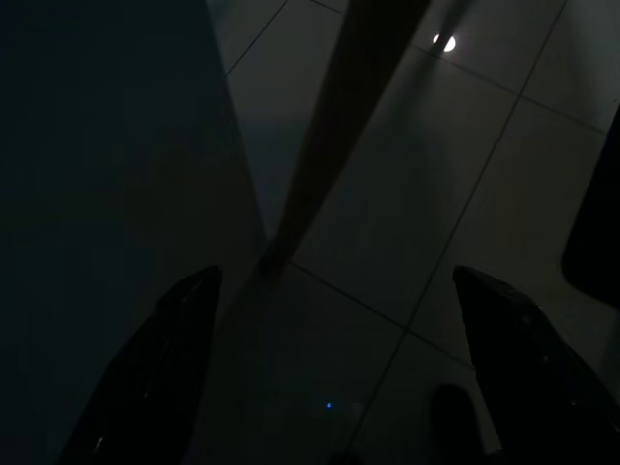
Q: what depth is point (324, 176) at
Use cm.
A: ~40 cm
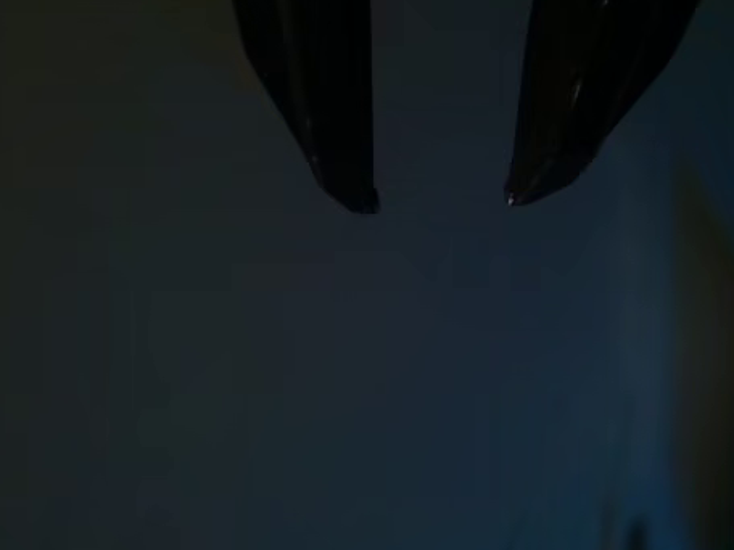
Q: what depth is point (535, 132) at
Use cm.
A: ~9 cm
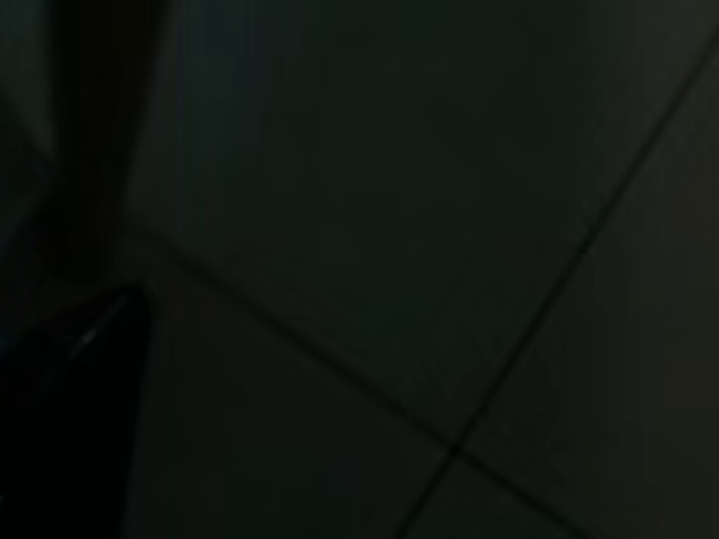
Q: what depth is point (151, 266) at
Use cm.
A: ~73 cm
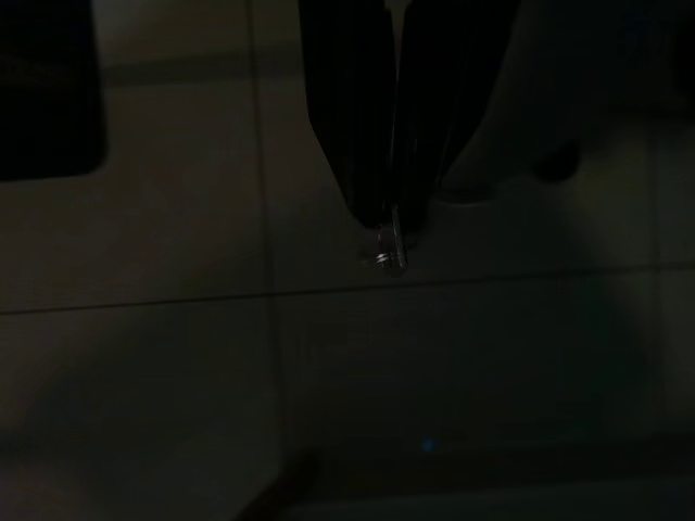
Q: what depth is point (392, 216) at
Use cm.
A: ~10 cm
